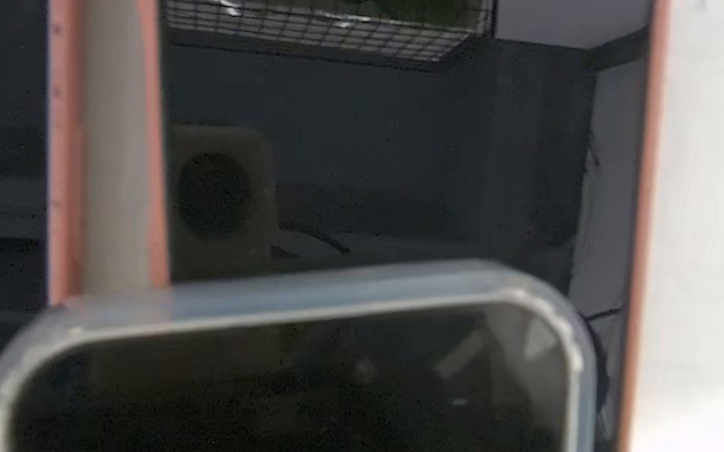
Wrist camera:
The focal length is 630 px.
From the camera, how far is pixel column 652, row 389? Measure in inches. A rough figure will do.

Somewhere near 4 inches.

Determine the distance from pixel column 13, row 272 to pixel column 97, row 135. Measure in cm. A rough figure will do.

roughly 2 centimeters

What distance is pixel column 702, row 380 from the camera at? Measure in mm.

108 millimeters.

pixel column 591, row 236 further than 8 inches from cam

no

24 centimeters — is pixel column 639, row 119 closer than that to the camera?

yes

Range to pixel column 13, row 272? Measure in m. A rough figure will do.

0.08 meters or so.

